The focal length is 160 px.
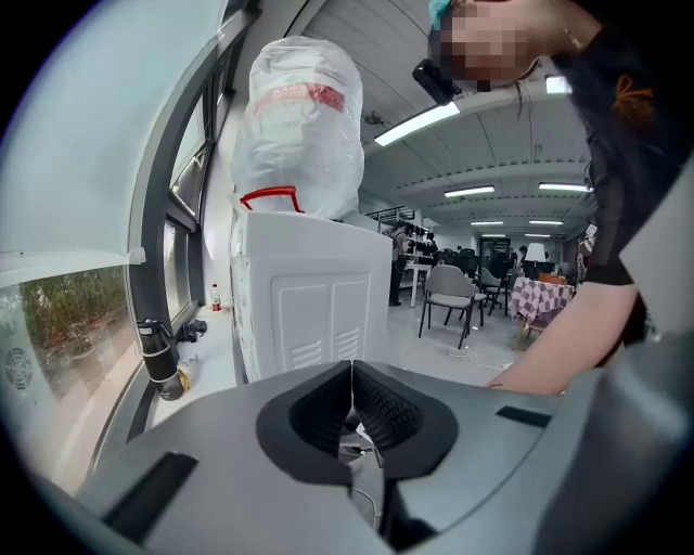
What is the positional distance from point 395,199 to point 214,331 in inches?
195.95

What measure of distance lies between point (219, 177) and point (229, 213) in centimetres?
35.6

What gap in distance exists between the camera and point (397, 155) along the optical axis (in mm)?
2573

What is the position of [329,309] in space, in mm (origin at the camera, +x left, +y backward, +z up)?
(29, -246, -46)

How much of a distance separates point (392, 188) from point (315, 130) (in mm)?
4465

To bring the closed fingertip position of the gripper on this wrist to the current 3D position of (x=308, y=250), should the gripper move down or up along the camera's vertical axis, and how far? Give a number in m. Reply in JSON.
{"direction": "up", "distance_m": 0.091}

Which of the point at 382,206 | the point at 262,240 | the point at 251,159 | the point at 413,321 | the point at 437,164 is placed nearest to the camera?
the point at 262,240

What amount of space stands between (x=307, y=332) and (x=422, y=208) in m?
5.54

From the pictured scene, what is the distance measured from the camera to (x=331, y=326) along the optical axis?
0.829 feet

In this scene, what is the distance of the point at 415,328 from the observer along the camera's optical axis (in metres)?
1.90

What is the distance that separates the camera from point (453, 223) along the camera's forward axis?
4.67 m

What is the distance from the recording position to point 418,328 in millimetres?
1899

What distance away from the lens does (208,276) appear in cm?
116.8

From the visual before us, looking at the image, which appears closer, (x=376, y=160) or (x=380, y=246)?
(x=380, y=246)

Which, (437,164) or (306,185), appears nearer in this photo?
(306,185)

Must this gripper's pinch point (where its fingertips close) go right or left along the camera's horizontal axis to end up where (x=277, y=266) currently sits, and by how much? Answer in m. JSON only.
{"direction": "left", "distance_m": 0.092}

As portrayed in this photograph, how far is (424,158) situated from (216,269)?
3.65m

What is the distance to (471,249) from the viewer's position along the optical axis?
278.4cm

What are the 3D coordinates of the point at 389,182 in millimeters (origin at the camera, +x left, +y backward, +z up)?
(-1025, -3649, 2403)

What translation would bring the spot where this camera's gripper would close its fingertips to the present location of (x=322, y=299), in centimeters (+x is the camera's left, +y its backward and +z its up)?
(4.5, -12.5, 2.4)

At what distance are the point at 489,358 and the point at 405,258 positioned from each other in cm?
186.3

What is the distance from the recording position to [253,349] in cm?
18.0

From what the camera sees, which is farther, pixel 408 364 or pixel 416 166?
pixel 416 166

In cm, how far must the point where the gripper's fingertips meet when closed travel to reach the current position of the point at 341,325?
16.0

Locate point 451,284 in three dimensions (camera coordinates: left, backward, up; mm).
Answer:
(-890, -1279, -43)

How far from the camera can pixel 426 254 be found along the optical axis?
4.39 m

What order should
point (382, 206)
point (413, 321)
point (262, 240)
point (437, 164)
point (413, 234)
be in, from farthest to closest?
point (382, 206) > point (413, 234) > point (437, 164) > point (413, 321) > point (262, 240)
